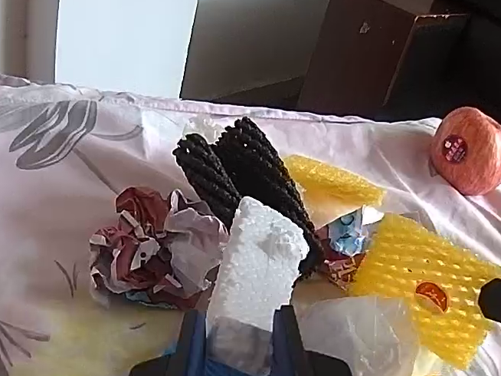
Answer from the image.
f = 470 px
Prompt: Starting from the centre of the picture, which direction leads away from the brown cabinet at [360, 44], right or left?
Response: left

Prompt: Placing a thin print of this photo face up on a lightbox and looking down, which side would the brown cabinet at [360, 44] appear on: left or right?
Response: right

